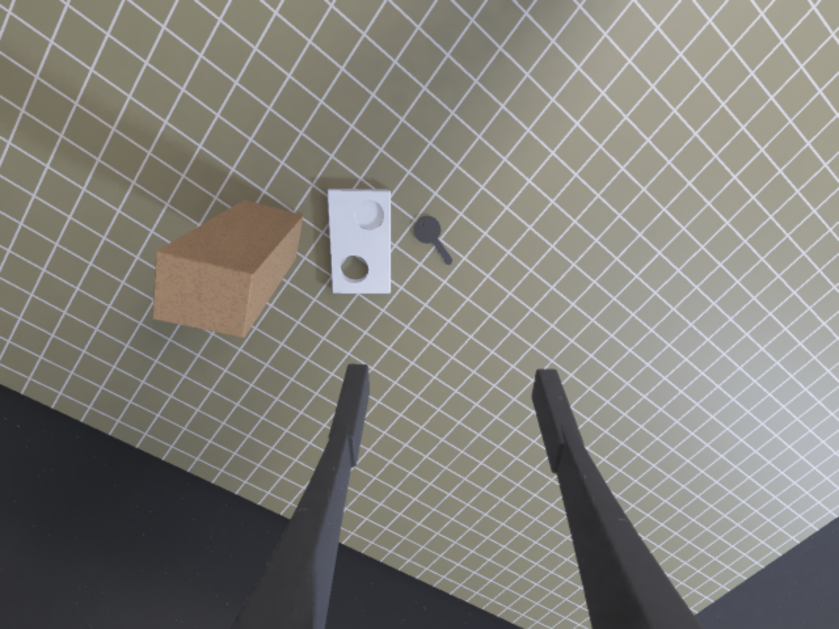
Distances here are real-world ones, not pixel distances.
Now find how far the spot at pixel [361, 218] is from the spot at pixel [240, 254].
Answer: 16 cm
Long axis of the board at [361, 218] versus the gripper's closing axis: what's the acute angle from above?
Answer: 89°
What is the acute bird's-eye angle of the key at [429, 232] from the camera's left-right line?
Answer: 47°
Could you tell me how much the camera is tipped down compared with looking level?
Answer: 66°
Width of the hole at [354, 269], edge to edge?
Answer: 3 cm
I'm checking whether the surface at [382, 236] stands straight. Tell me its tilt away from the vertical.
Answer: 90°
